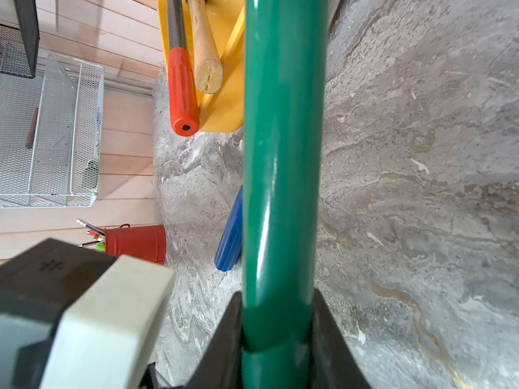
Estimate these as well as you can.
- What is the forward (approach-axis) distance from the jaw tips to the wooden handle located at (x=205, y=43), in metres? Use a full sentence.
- Counting only the direction the gripper points, the wooden handle located at (x=205, y=43) is ahead of the jaw tips by 0.18 m.
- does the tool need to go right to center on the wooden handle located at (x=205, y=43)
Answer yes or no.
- No
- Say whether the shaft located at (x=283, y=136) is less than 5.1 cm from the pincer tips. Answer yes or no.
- No
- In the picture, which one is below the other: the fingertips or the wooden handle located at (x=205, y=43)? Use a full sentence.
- In the picture, the fingertips are below the wooden handle located at (x=205, y=43).
